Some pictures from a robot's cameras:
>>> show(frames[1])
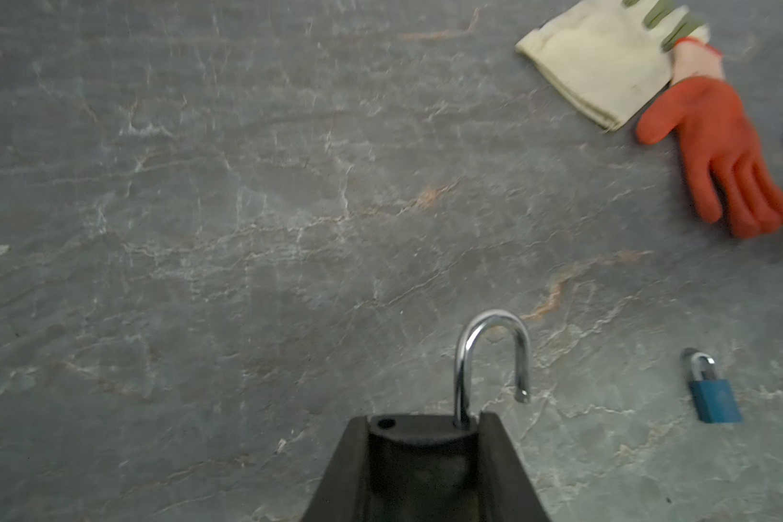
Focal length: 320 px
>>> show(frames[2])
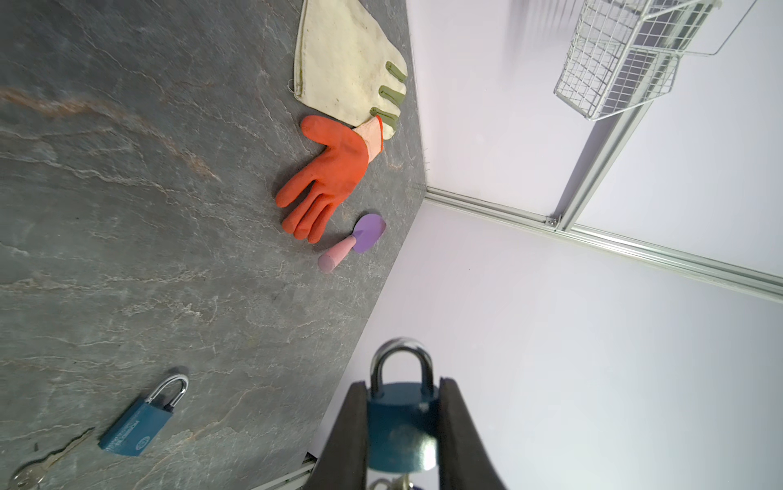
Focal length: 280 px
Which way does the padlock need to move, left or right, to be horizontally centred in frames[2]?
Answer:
right
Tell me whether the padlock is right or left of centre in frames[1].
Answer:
right
